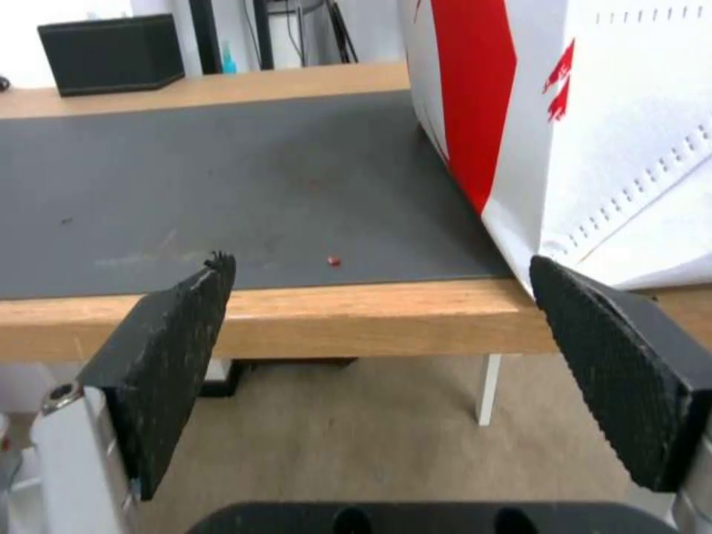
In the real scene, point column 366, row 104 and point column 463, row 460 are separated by 79 centimeters, point to point.
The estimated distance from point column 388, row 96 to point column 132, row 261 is 40 centimeters.
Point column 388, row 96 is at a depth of 54 centimeters.
